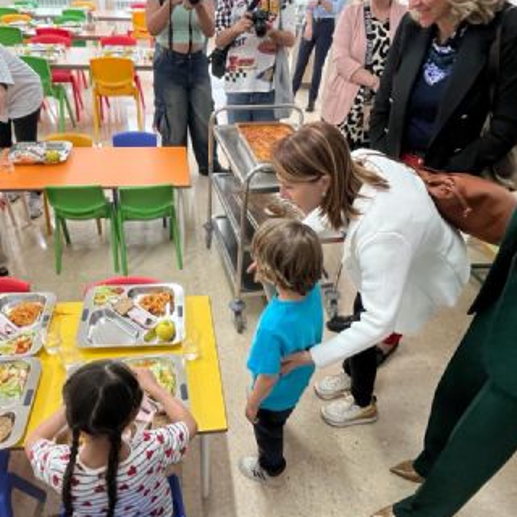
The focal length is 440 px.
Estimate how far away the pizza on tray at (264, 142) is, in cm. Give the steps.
Edge pixels: (237, 129), (293, 129)
Physical size ~ 36.2 cm
Size in the image = 293 - 237 = 56 px
Distance from the camera = focal length * physical size / size in the image = 440 * 36.2 / 56 = 284.4 cm
